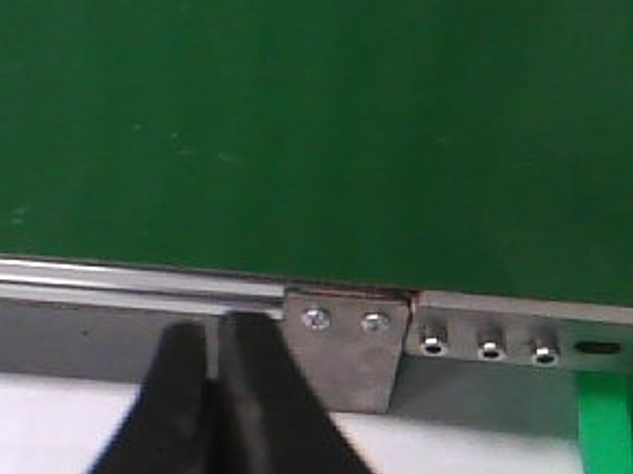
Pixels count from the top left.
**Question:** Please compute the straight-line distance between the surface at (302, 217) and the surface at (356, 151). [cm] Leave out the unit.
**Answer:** 2.8

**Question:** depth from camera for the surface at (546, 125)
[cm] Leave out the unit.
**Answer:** 31.9

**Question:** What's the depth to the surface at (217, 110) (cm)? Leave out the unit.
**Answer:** 31.3

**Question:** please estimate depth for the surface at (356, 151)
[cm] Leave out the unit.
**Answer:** 30.9

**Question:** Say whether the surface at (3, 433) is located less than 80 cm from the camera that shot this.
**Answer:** Yes.

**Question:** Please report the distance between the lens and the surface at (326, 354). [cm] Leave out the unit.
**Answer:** 30.6

